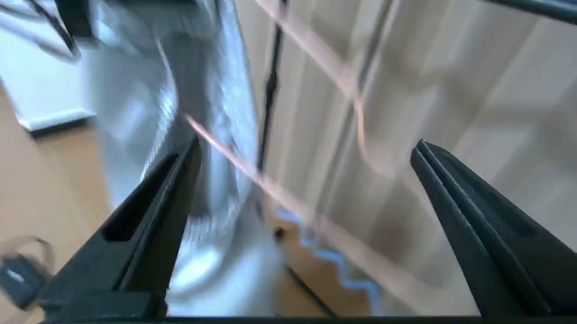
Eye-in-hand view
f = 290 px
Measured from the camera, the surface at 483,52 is 56 cm away.
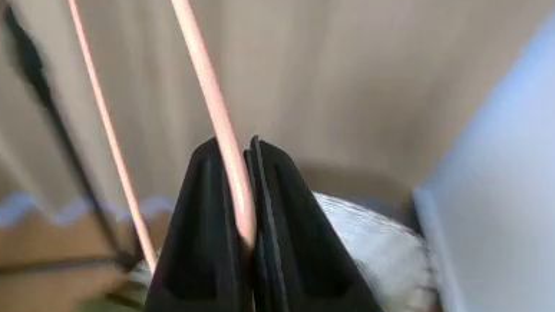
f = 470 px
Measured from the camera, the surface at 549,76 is 83 cm away.
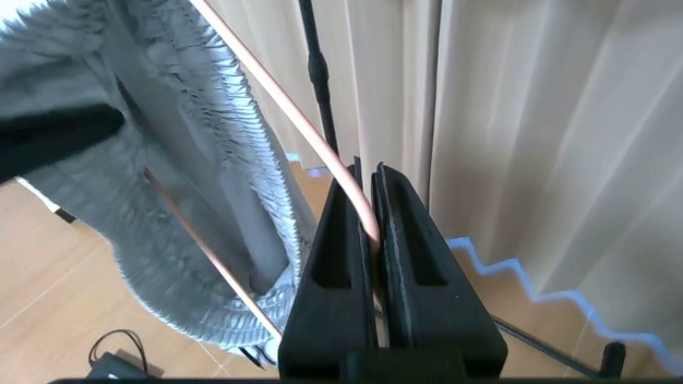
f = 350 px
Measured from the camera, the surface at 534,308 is 106 cm away.
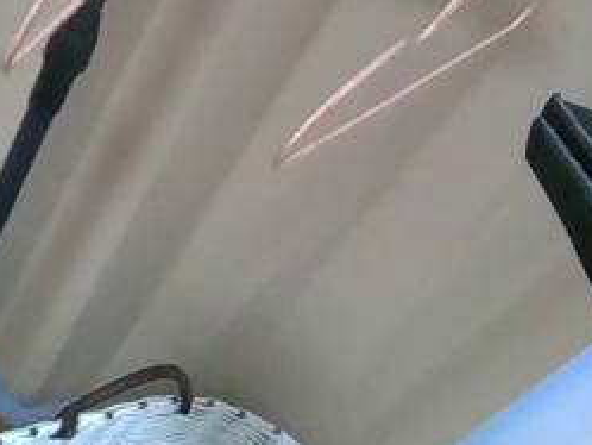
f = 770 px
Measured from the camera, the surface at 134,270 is 100 cm away.
